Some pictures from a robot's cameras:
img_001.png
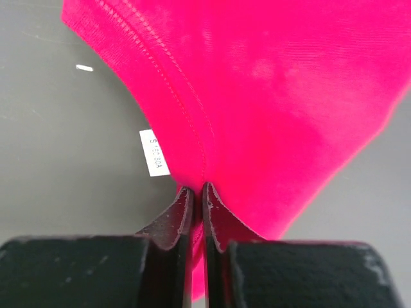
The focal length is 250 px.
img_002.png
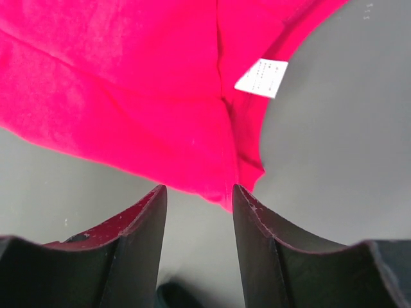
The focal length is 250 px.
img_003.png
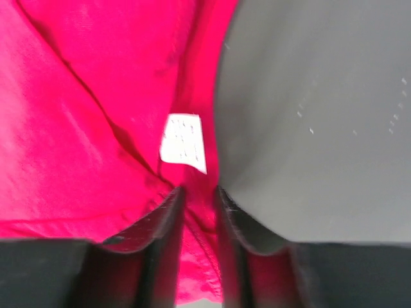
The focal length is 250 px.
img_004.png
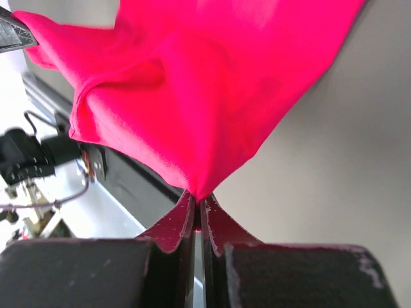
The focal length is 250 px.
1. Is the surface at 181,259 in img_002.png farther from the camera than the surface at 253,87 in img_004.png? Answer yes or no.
Yes
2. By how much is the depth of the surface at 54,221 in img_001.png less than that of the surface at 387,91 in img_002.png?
3.2 cm
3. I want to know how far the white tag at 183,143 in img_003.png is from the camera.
13.0 cm
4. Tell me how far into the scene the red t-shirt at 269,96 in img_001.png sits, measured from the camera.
16.6 cm
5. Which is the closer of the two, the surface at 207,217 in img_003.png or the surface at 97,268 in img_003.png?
The surface at 97,268 in img_003.png
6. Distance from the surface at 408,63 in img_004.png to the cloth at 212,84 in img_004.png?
10.9 cm
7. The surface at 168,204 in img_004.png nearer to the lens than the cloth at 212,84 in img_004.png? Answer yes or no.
No
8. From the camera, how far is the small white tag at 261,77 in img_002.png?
17.7 cm
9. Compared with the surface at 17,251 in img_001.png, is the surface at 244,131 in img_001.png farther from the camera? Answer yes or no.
Yes
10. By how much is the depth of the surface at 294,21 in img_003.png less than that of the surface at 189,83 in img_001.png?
3.4 cm
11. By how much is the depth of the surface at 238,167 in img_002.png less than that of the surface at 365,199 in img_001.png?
5.1 cm
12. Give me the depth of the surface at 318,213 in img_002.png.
23.4 cm
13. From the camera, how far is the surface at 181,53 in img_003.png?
11.3 cm
